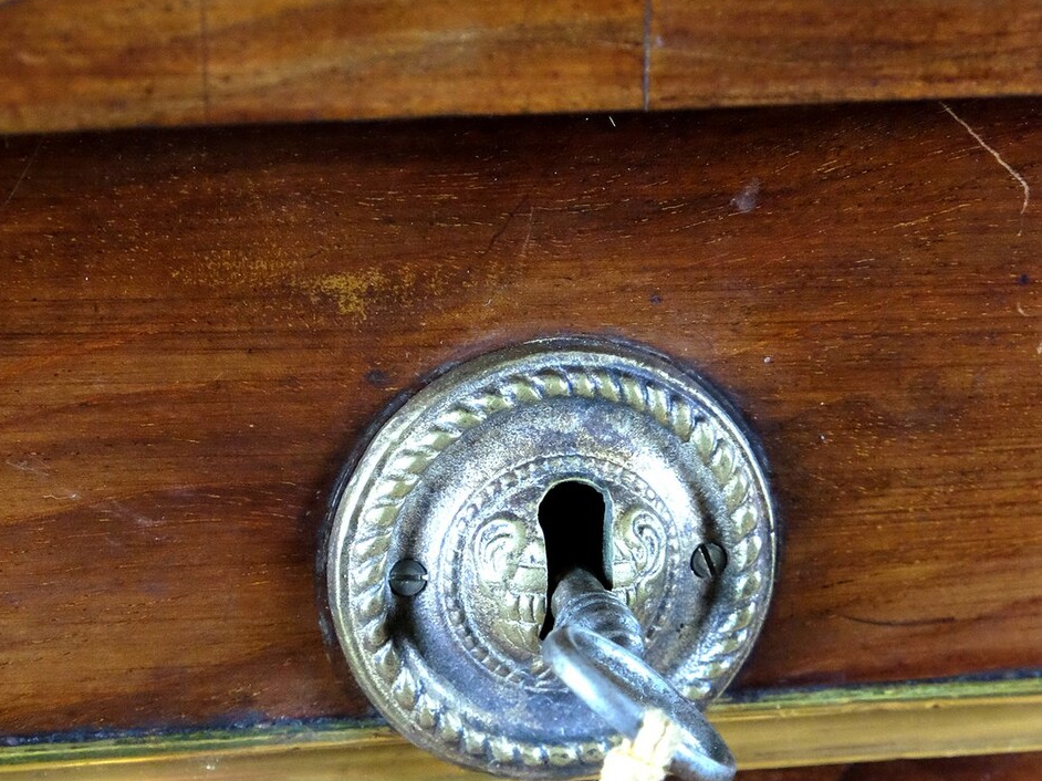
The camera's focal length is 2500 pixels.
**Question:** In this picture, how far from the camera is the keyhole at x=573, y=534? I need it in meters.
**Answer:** Approx. 0.253 m.

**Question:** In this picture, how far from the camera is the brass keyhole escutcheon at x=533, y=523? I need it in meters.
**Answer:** Approx. 0.246 m.

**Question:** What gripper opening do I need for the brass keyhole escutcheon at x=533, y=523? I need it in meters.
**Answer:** Approx. 0.045 m.

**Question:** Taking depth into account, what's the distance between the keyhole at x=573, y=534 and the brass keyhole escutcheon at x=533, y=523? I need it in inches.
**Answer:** Approx. 0.3 in.

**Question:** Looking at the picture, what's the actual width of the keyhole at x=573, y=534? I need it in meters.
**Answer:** Approx. 0.006 m.

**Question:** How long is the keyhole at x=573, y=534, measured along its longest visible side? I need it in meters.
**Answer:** Approx. 0.016 m.

